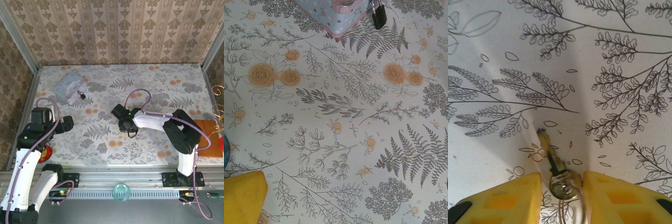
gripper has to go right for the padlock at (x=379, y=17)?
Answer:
Yes
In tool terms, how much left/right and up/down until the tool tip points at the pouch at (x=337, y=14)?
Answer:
Left: 2.5 cm, up: 8.5 cm
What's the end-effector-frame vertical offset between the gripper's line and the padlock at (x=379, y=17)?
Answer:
Up: 8.3 cm
